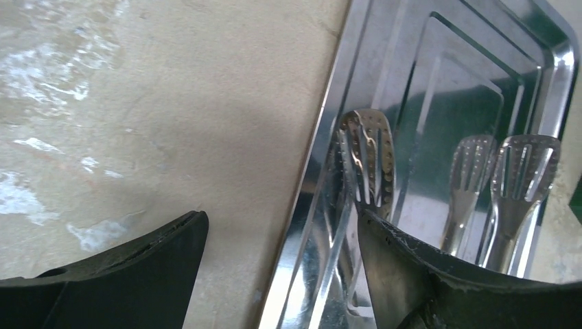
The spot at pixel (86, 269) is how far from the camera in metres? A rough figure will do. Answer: 0.07 m.
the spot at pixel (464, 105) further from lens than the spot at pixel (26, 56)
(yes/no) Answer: Yes.
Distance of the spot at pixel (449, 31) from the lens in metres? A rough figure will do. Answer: 0.22 m.
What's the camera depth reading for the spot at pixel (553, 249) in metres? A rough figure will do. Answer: 0.31 m.
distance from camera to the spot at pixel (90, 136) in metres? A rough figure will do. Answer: 0.13 m.
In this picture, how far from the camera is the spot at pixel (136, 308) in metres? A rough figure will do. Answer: 0.08 m.
